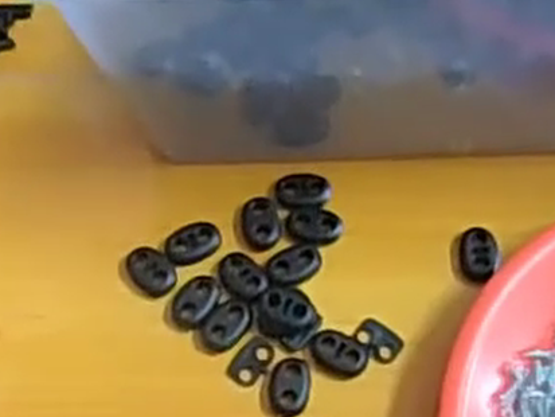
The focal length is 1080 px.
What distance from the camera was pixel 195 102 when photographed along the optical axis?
1.469 ft

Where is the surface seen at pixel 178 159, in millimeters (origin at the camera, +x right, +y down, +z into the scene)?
(-40, -20, 440)

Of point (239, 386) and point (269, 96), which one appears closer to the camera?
point (239, 386)

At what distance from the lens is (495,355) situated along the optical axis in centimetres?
38.1

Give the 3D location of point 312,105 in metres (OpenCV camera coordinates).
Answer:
(0.014, -0.041, 0.437)

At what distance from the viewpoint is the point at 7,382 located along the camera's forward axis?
402 mm

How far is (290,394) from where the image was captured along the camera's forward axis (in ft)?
1.28

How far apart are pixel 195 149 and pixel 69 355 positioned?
9.6cm

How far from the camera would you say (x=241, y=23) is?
44.7 cm

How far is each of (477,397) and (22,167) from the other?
20.4 centimetres

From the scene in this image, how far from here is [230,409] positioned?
39.4cm

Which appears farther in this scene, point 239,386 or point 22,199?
point 22,199

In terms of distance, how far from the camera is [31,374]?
40.4 cm

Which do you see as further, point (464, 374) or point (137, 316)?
point (137, 316)

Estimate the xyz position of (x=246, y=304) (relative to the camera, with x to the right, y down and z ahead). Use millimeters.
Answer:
(-12, 36, 408)

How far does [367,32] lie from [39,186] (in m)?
0.14

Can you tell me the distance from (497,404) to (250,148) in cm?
14.2

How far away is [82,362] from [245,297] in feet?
0.21

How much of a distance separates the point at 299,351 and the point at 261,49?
0.13 metres

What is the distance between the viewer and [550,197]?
44.0 centimetres

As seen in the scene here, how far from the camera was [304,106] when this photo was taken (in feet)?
1.44
